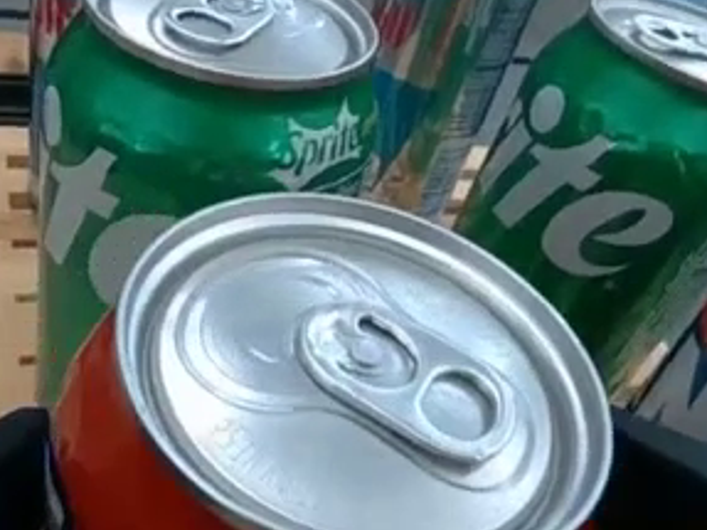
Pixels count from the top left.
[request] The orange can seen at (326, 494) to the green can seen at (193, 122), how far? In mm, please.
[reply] Somewhere around 76 millimeters.
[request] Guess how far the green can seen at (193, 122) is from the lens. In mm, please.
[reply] Estimated at 131 millimeters.
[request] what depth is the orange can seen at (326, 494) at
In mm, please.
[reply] Looks like 74 millimeters.
